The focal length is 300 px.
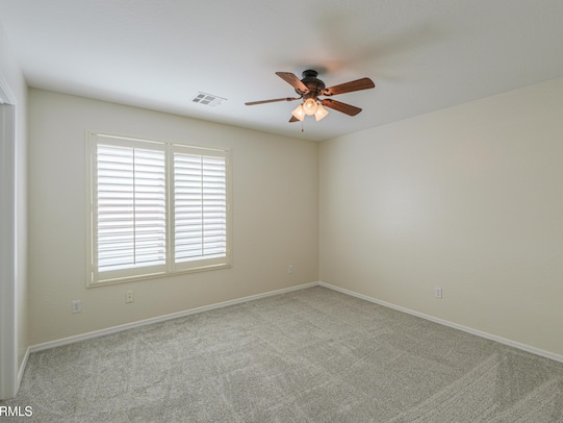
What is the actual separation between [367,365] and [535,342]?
5.47 feet

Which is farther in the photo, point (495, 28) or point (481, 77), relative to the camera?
point (481, 77)

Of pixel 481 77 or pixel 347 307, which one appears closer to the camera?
pixel 481 77

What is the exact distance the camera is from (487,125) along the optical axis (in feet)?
10.2

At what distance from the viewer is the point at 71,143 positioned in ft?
10.4

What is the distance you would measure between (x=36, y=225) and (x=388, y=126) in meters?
4.21

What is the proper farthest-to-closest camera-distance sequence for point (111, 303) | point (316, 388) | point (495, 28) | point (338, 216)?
point (338, 216) → point (111, 303) → point (316, 388) → point (495, 28)

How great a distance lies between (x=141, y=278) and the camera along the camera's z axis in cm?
358

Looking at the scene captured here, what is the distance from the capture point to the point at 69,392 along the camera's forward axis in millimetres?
2356

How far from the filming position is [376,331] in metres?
3.33

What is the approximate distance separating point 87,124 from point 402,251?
157 inches

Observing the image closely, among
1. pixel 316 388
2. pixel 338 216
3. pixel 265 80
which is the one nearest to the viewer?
pixel 316 388

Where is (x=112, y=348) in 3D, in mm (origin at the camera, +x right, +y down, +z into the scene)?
(-1662, 1352, 3051)

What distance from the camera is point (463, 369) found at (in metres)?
2.55

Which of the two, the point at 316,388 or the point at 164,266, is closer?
the point at 316,388

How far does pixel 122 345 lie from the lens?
3.11 m

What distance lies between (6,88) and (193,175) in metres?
2.02

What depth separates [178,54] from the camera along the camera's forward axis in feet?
7.74

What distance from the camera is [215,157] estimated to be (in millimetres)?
4118

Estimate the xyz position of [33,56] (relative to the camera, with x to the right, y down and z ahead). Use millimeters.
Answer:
(-1929, -1208, 2413)

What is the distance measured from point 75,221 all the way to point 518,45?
4.21 metres

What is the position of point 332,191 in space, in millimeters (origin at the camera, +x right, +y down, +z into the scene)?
(860, -341, 5010)

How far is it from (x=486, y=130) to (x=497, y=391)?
2439 mm
